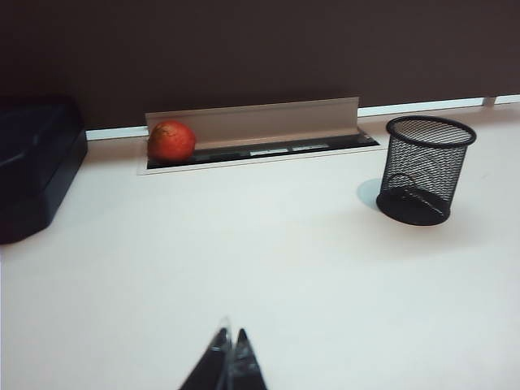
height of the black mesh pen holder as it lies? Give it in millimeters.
98
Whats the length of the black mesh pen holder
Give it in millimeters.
125
